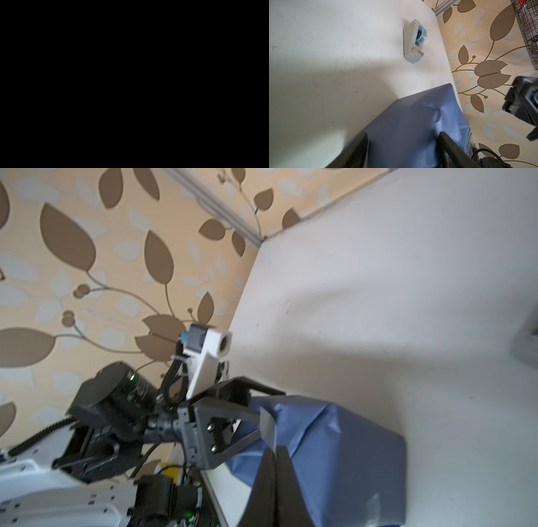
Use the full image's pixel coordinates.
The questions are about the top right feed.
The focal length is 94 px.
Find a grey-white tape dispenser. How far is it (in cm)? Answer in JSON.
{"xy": [414, 42], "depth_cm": 27.9}
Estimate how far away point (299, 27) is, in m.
0.132
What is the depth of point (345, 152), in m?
0.067
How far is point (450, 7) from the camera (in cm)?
61.2
